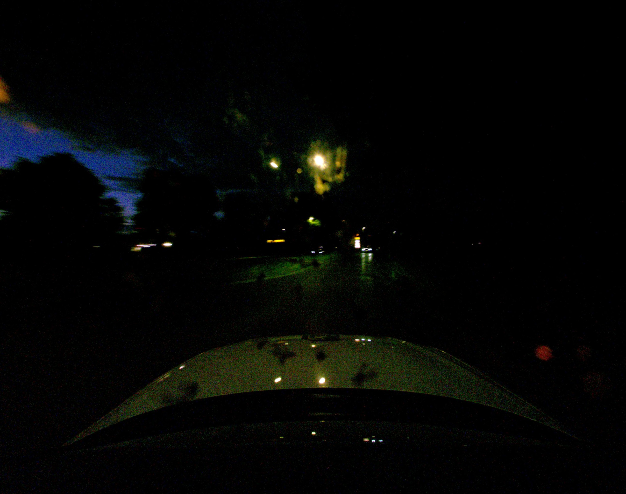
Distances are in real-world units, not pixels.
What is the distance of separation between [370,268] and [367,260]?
778 cm

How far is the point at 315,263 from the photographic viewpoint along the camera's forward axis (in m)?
18.1

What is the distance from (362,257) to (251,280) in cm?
1876

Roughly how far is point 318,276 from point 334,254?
15.0m

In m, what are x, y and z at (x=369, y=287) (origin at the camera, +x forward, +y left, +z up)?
(8.56, -1.89, -1.50)

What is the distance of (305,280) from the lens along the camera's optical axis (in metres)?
9.88

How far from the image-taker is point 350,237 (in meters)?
70.4

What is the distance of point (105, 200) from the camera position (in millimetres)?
26029

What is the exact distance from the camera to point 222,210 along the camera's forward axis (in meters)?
41.0

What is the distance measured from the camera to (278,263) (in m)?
13.3

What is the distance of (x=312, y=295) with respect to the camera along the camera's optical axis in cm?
699

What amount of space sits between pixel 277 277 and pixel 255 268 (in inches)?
55.5

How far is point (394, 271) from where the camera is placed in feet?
34.0

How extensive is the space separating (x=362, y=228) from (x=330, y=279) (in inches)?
2719

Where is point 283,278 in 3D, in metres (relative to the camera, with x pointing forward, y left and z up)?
(10.24, 1.49, -1.43)

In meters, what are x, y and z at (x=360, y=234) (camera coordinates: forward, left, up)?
(76.62, -14.26, 3.51)

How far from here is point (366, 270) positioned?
1408cm
